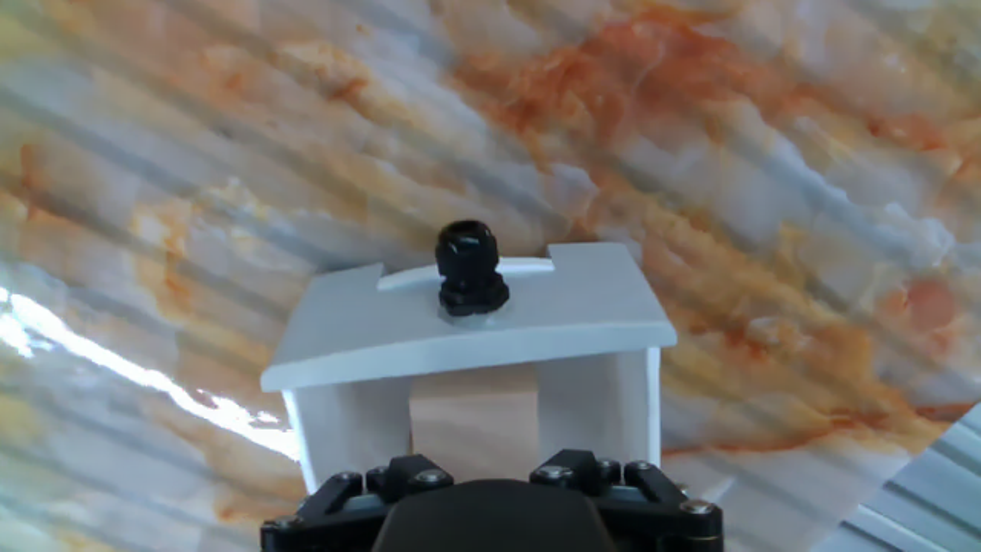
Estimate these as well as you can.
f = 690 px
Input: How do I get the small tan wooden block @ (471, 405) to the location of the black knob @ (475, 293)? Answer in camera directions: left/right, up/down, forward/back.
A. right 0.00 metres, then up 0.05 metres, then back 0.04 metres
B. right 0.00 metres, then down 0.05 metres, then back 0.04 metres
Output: A
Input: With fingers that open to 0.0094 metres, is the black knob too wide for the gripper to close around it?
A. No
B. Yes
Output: B
